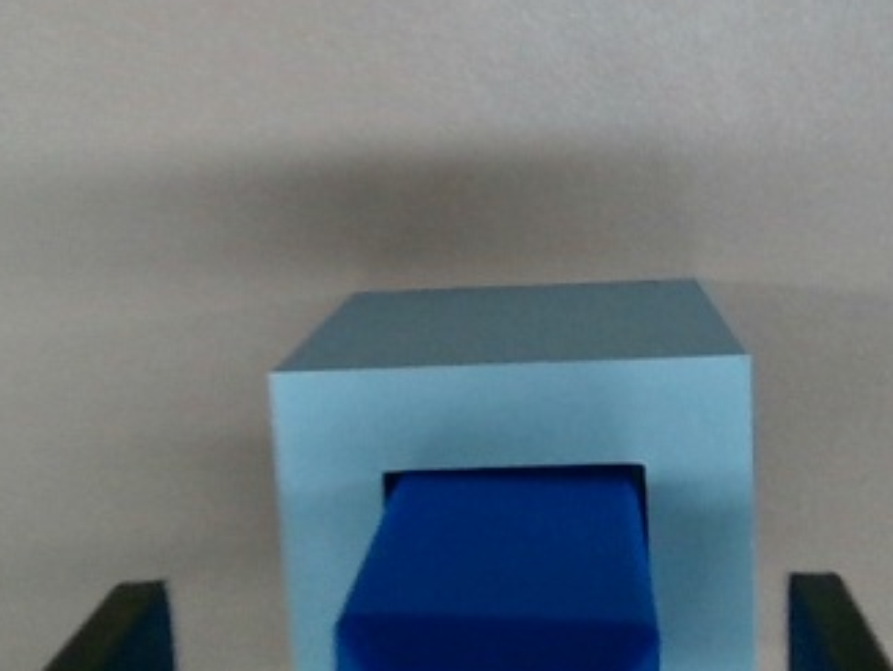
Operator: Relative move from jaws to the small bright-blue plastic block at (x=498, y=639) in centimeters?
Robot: right 0.2 centimetres / down 0.5 centimetres / back 1.1 centimetres
